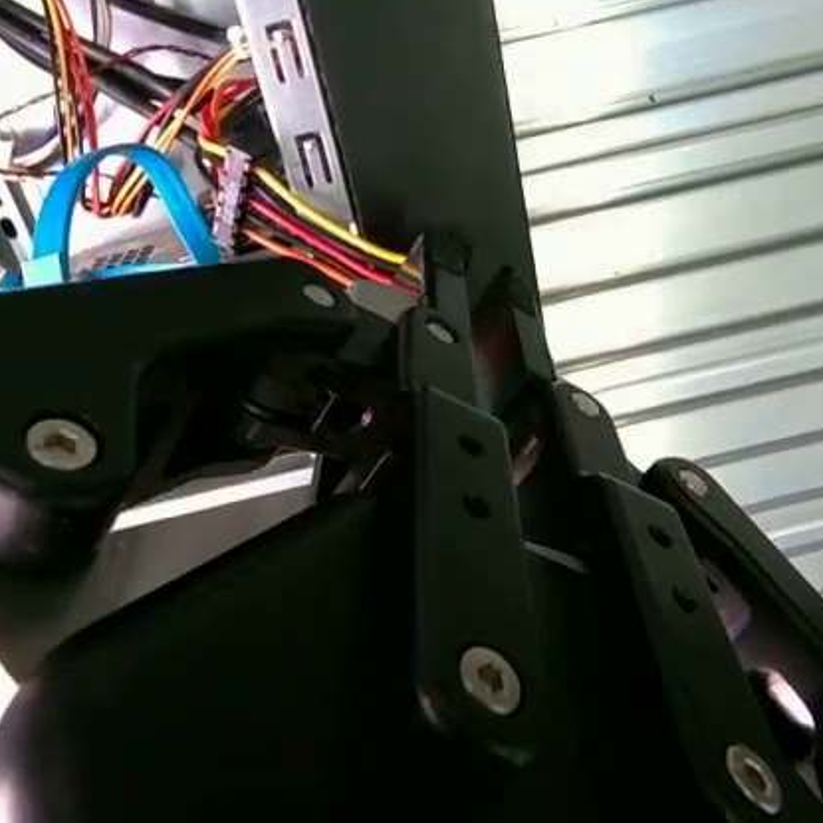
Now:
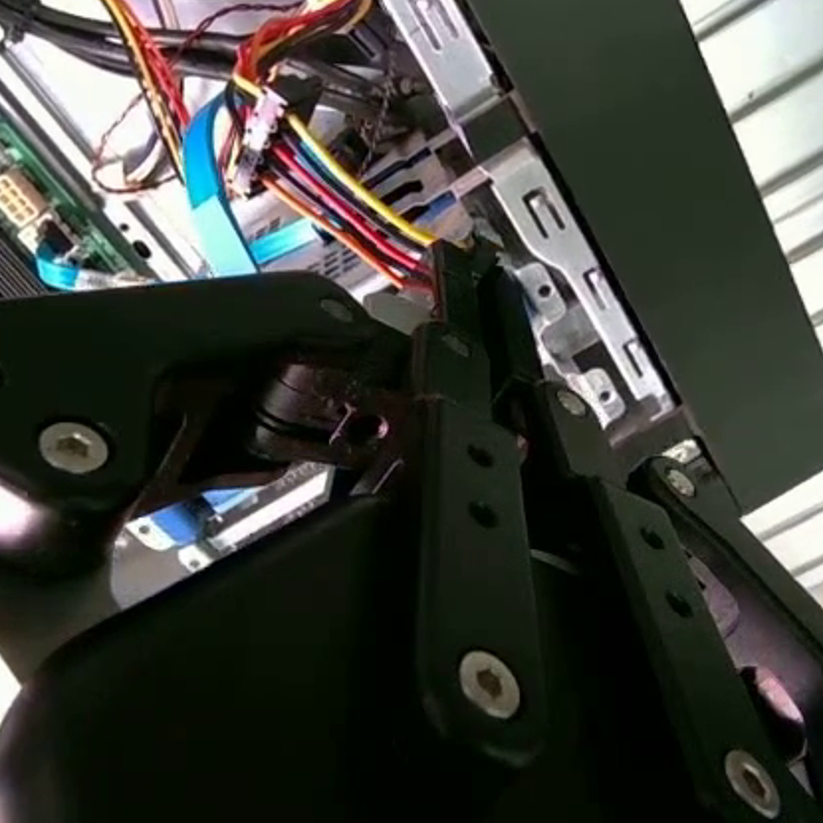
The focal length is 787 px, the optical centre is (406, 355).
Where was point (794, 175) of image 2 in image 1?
[633, 352]
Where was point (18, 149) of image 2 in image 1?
out of view
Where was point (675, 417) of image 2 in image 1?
hidden
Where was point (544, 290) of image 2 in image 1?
hidden
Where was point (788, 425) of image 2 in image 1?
hidden
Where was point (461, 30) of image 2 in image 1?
[336, 171]
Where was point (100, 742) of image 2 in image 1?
on the gripper
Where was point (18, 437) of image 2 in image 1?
on the gripper
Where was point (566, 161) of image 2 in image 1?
hidden
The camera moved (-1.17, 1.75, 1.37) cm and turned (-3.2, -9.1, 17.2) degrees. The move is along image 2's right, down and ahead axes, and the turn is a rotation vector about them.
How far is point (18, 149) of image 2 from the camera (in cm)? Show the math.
In image 1: out of view, so can't triangulate
Estimated depth ~ 30.4 cm
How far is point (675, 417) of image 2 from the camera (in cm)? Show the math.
In image 1: hidden, so can't triangulate
Estimated depth ~ 20.3 cm
